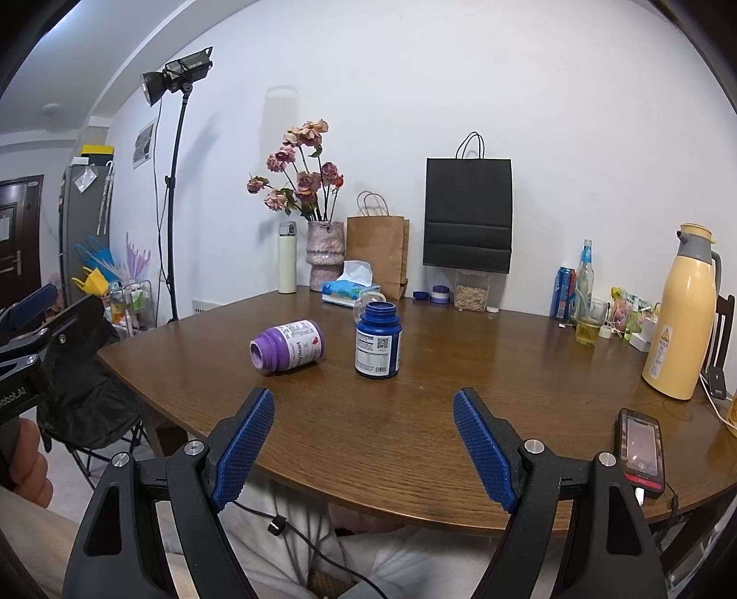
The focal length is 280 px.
[request] will need to grip the blue bottle near (377, 329), how wide is it
[reply] About 6.0 centimeters
[request] how wide the purple bottle near (290, 346) is?
[reply] About 6.1 centimeters
[request] What would the blue bottle near (377, 329) measure tip to tip?
[reply] About 10.4 centimeters
[request] Camera distance of the purple bottle near (290, 346)?
[reply] About 37.1 centimeters
[request] camera to the blue bottle near (377, 329) distance pls
[reply] About 37.0 centimeters
